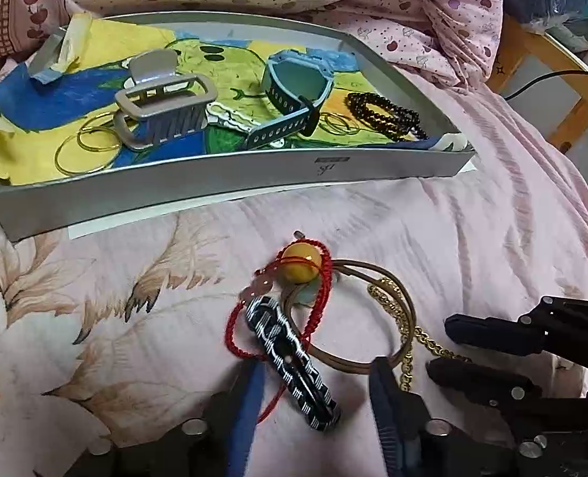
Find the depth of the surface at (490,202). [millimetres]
264 millimetres.

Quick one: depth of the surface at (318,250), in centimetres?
14.0 centimetres.

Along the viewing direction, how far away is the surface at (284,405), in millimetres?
109 millimetres.

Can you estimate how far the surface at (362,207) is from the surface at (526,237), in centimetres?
18.4 centimetres.

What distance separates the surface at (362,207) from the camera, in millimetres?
196 millimetres.

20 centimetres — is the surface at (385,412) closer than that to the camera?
Yep.

